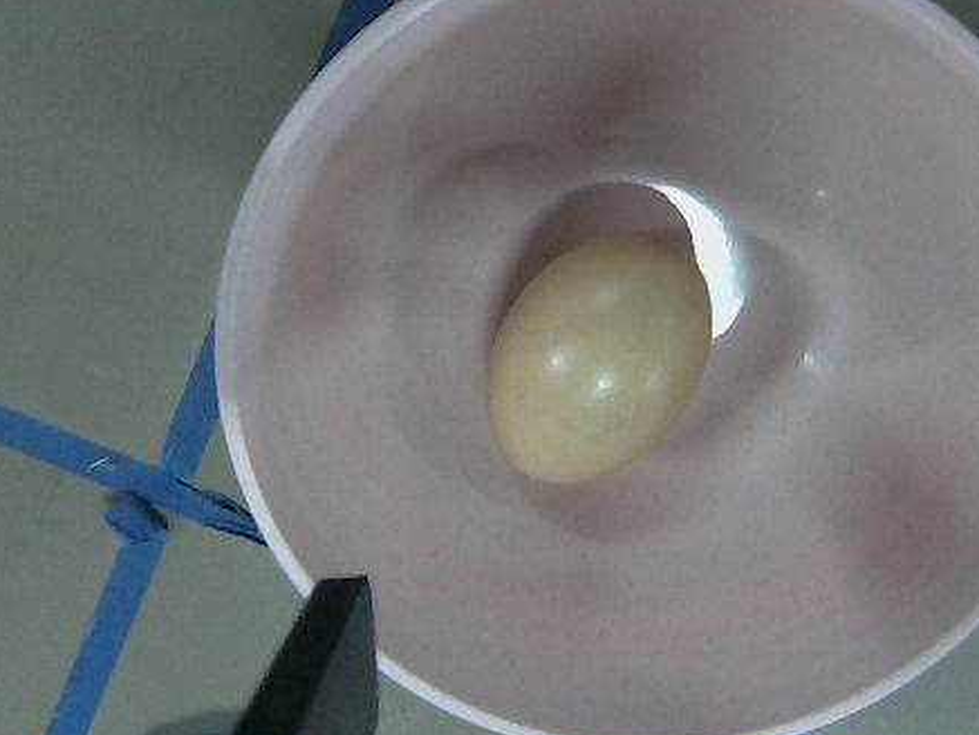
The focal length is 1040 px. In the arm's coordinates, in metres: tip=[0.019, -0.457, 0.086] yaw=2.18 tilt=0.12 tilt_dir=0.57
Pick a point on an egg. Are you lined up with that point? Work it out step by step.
Egg: at (603, 341)
Spot straight below the gripper: (662, 441)
Gap right in the picture ≈ -0.012 m
Gap up in the picture ≈ 0.023 m
Picture right, in the arm's axes = (cos(yaw), sin(yaw)) = (cos(2.18), sin(2.18)) = (-0.572, 0.820)
Picture up, in the arm's axes = (-sin(yaw), cos(yaw)) = (-0.820, -0.572)
Move = gap right * picture right + gap up * picture up = -0.012 * (-0.572, 0.820) + 0.023 * (-0.820, -0.572) = (-0.012, -0.023) m
Goal = tip + move = (0.019, -0.457) + (-0.012, -0.023) = (0.007, -0.480) m
Length of the move = sqrt((-0.012)^2 + (-0.023)^2) = 0.026 m
Lined up (within 0.02 m)? 0.026 >= 0.02, so no
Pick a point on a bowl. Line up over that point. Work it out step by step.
Bowl: at (877, 447)
Spot straight below the gripper: (662, 441)
Gap right in the picture ≈ 0.048 m
Gap up in the picture ≈ -0.005 m
Picture right, in the arm's axes = (cos(yaw), sin(yaw)) = (cos(2.18), sin(2.18)) = (-0.572, 0.820)
Picture up, in the arm's axes = (-sin(yaw), cos(yaw)) = (-0.820, -0.572)
Move = gap right * picture right + gap up * picture up = 0.048 * (-0.572, 0.820) + (-0.005) * (-0.820, -0.572) = (-0.023, 0.042) m
Goal = tip + move = (0.019, -0.457) + (-0.023, 0.042) = (-0.004, -0.415) m
Length of the move = sqrt((-0.023)^2 + 0.042^2) = 0.048 m
Already lined up (within 0.02 m)? 0.048 >= 0.02, so no
